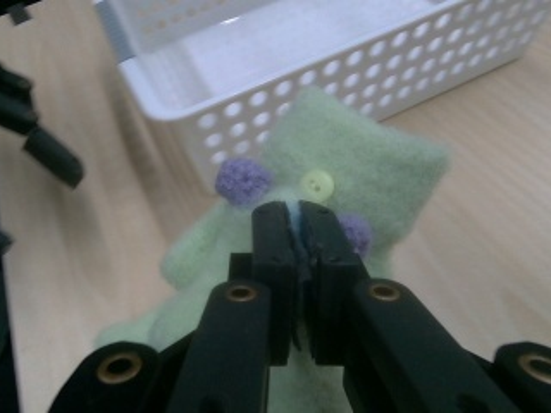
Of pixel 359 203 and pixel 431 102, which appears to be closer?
pixel 359 203

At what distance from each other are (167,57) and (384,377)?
0.349 metres

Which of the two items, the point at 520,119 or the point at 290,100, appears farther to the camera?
the point at 520,119

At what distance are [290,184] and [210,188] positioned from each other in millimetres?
130

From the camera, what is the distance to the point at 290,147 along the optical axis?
0.435 ft

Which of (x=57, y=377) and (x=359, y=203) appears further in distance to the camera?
(x=57, y=377)

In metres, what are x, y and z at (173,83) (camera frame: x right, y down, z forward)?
(-0.090, -0.108, 0.322)

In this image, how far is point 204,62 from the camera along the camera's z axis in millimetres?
335

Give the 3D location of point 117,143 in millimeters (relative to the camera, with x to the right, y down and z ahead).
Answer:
(-126, -50, 291)

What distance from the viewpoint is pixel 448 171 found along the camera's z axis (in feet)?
0.817

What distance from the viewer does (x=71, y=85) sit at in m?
0.337

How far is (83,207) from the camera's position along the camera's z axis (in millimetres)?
261

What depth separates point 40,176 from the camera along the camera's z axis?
0.918 feet

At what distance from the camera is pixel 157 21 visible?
333 mm

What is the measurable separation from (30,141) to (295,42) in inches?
9.19

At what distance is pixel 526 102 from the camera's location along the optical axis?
0.275 metres

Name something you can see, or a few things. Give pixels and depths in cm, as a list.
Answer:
- pale green fuzzy mitten (355,167): 12.2 cm

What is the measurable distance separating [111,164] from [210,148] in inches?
4.35
